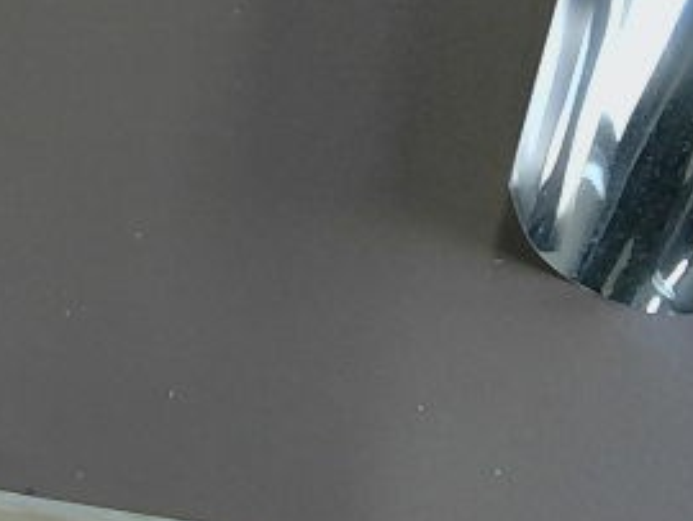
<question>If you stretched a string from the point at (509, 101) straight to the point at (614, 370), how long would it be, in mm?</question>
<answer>~78 mm</answer>
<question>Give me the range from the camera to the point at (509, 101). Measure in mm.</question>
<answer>~324 mm</answer>
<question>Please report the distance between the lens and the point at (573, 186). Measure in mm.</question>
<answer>~305 mm</answer>
